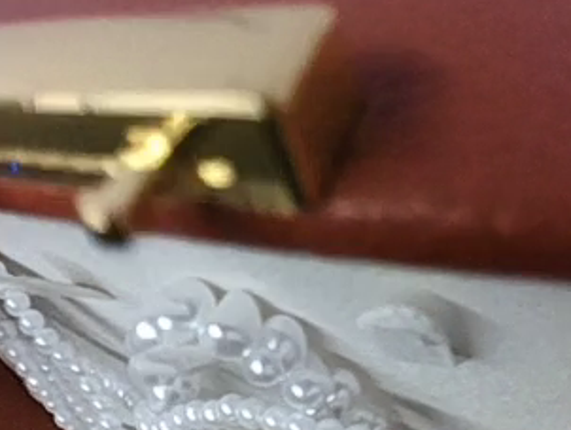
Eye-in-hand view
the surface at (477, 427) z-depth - 8.3 centimeters.
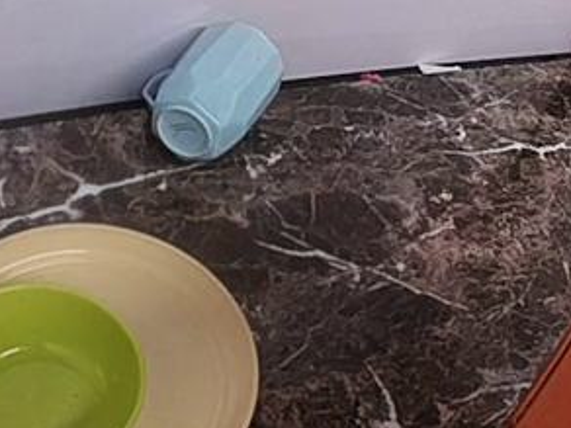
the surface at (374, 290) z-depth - 49.2 centimeters.
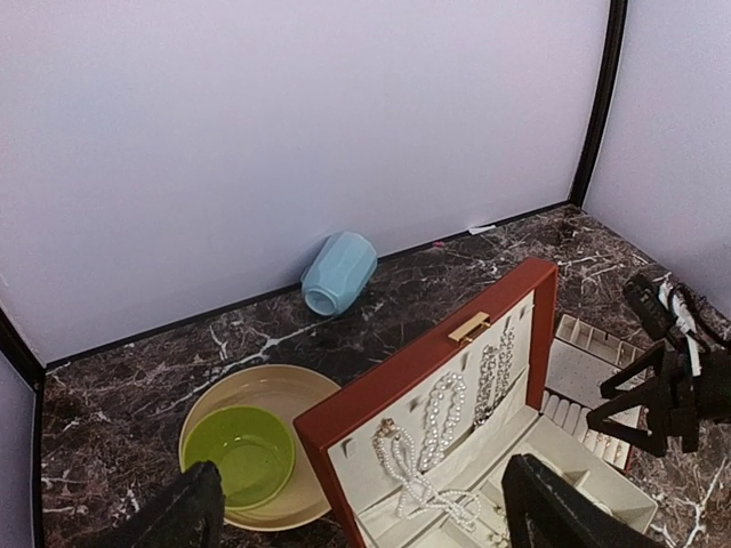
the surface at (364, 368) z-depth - 48.3 centimeters.
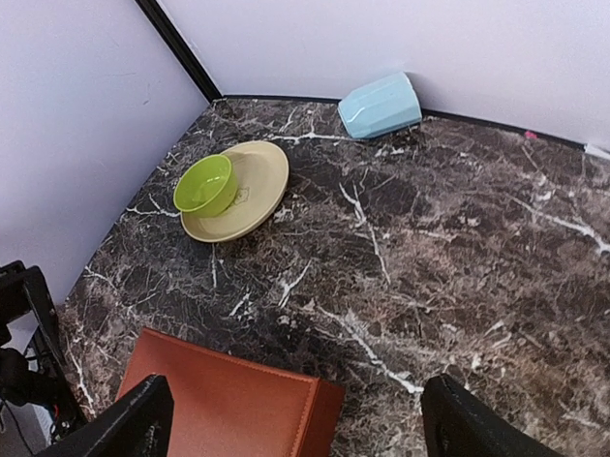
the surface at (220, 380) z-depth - 27.9 centimeters.
